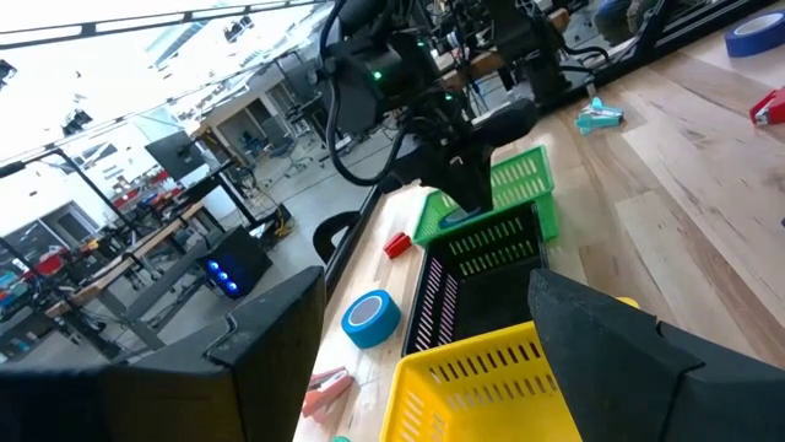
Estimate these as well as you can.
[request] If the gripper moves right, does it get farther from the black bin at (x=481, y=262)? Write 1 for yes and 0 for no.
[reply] 0
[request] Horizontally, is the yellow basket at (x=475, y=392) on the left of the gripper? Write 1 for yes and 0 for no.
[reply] 0
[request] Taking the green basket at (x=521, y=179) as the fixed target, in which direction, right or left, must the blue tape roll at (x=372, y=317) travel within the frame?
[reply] Right
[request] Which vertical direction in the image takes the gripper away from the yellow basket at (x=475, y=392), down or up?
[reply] Up
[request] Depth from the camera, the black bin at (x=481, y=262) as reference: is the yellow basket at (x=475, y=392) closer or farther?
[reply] Closer
